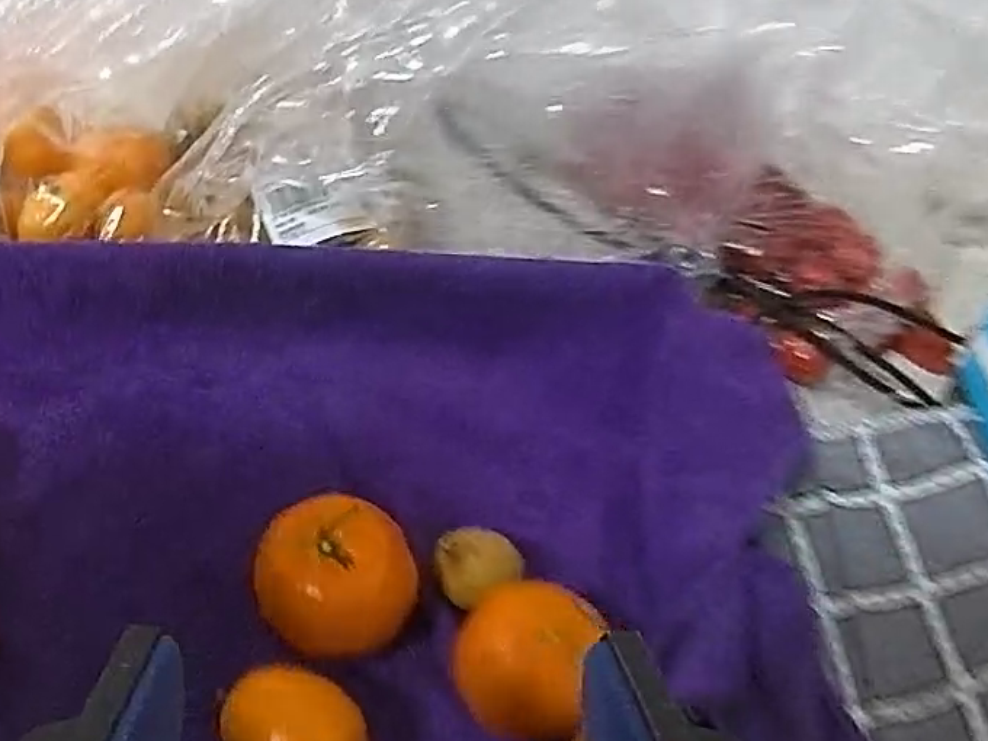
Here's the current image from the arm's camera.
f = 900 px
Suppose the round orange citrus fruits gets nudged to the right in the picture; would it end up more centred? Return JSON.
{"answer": "yes"}
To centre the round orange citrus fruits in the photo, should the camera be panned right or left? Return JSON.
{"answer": "left"}
